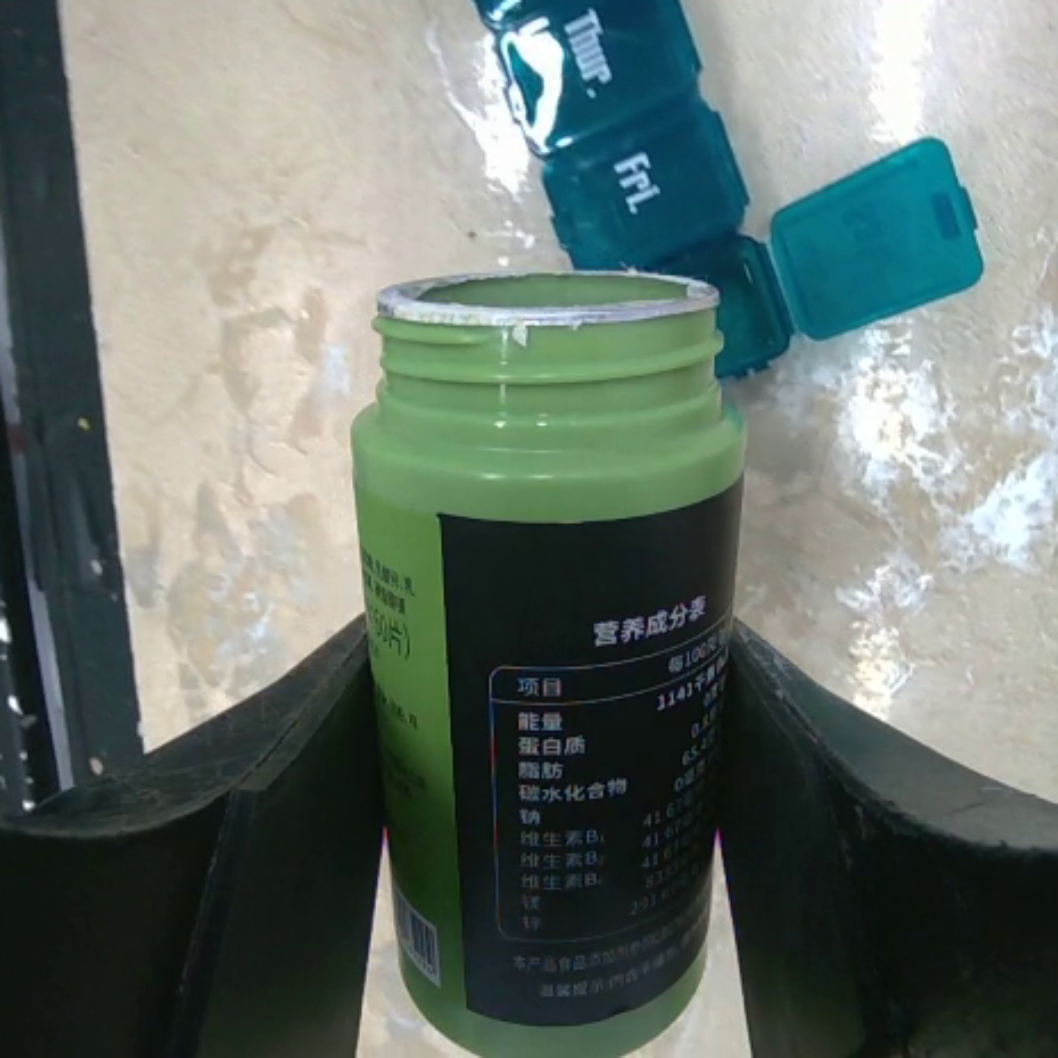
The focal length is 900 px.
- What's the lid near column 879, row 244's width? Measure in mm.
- Roughly 27 mm.
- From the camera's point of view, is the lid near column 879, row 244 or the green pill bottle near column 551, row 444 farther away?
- It's the lid.
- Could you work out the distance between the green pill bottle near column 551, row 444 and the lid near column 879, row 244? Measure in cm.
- Around 10.9 cm.
